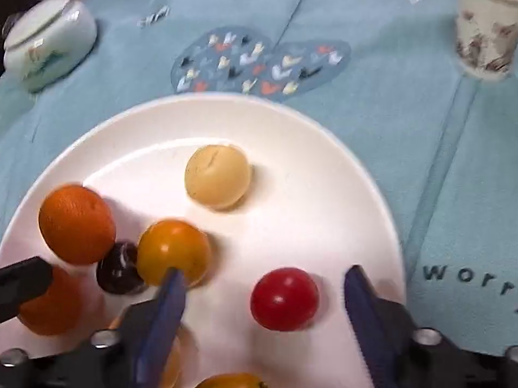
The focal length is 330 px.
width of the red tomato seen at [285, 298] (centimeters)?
3.2
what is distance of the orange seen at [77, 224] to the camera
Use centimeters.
15.3
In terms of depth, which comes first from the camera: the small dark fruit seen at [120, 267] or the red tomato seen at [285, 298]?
red tomato
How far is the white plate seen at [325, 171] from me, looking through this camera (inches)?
7.0
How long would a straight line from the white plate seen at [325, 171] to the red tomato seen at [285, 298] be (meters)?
0.073
